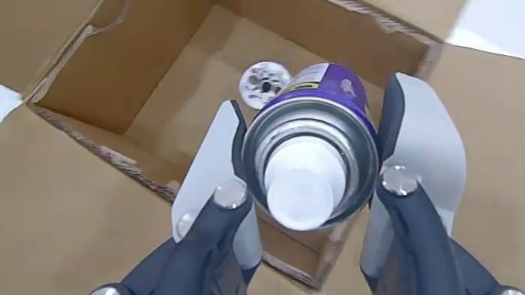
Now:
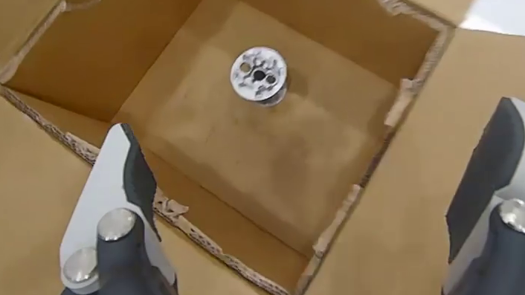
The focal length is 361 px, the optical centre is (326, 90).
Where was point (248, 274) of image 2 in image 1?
[274, 262]
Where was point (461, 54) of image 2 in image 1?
[448, 69]
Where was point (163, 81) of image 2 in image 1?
[173, 94]
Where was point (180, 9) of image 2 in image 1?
[187, 26]
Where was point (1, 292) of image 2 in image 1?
[54, 291]
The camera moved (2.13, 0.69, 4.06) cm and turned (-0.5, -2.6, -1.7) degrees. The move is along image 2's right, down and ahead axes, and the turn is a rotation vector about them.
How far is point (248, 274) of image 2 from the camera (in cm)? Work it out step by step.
In image 1: (274, 262)
Lens distortion: small
Without the rotation = (274, 262) rotated by (0.5, 2.6, 1.7) degrees = (286, 256)
Shift in x = 286 - 248 = 38 px
Pixels from centre = 286 - 326 = -40 px
Depth = (focal length * move right - pixels from centre * move ahead) / shift = (361 * 2.13 - (-40) * 4.06) / 38 = (768.93 - (-162.4)) / 38 = 931.33 / 38 = 24.5 cm
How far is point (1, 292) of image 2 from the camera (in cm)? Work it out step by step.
In image 1: (54, 291)
Lens distortion: too large to triangulate
Depth ≈ 22.1 cm
